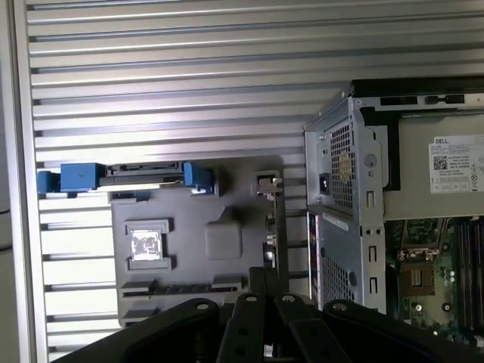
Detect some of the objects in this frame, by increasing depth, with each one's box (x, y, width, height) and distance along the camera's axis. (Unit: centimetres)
- silver desktop computer case: [305, 77, 179, 236], 20.4 cm
- silver CPU chip: [130, 230, 33, 31], 35.8 cm
- green motherboard: [385, 219, 91, 126], 36.1 cm

